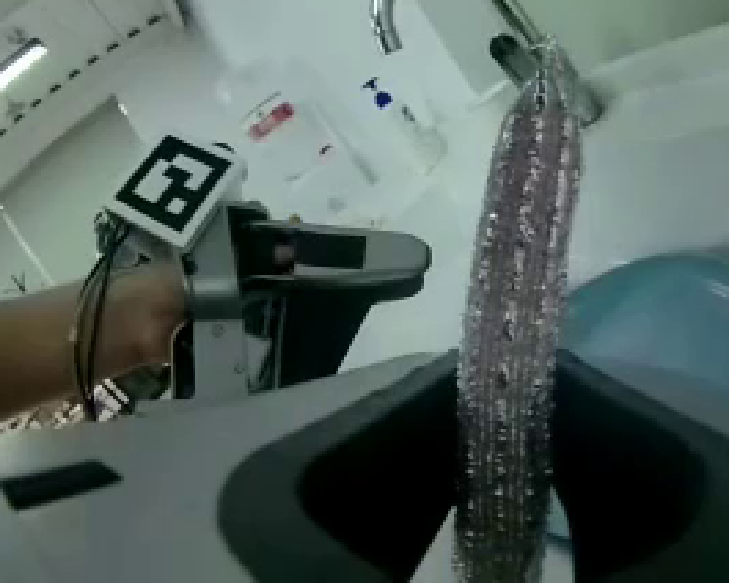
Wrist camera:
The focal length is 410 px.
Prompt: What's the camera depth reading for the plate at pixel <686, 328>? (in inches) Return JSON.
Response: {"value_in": 11.0}

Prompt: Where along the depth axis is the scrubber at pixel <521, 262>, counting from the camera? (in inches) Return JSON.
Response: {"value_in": 3.5}

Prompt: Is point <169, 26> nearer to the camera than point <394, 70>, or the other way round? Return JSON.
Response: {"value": "point <394, 70>"}

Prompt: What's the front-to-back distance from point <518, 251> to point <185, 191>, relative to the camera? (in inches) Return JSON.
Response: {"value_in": 6.1}

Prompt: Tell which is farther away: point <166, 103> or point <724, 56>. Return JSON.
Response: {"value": "point <166, 103>"}

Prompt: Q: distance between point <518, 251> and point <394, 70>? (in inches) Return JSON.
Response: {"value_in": 33.2}

